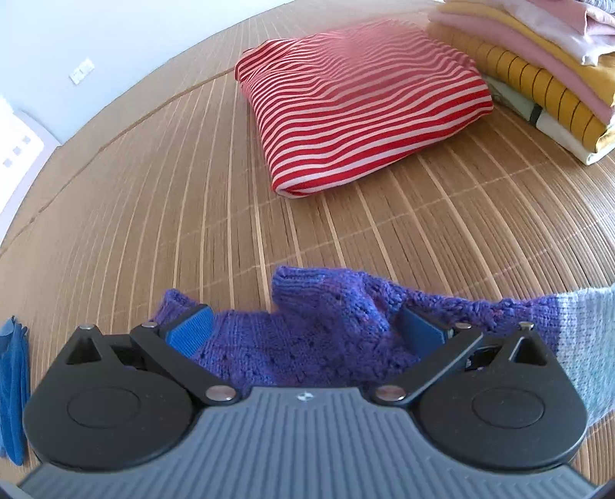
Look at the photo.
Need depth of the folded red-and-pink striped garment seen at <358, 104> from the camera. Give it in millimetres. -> 216
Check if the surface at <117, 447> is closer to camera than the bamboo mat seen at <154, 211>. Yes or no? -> Yes
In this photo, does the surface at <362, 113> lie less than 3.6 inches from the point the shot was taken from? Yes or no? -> No
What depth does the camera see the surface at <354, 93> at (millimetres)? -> 221
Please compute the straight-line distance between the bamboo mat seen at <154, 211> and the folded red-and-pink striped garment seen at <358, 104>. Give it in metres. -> 0.244
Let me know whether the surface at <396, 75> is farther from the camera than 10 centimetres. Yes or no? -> Yes
